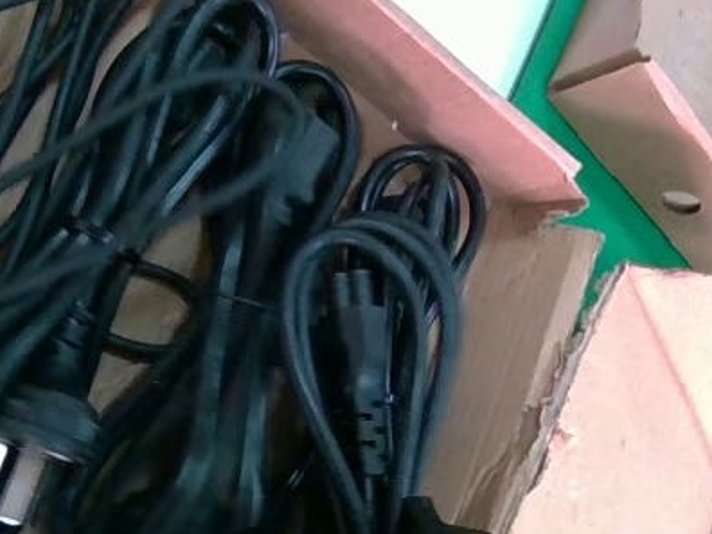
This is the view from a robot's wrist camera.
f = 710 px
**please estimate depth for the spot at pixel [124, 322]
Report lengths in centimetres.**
About 21.9 centimetres.

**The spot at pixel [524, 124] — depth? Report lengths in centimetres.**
About 26.6 centimetres.

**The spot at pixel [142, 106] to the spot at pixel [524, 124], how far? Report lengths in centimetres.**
About 14.2 centimetres.

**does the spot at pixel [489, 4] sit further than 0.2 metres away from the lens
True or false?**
True.

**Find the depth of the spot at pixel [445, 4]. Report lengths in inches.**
About 13.1 inches.

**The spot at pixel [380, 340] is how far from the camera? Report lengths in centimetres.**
About 18.5 centimetres.

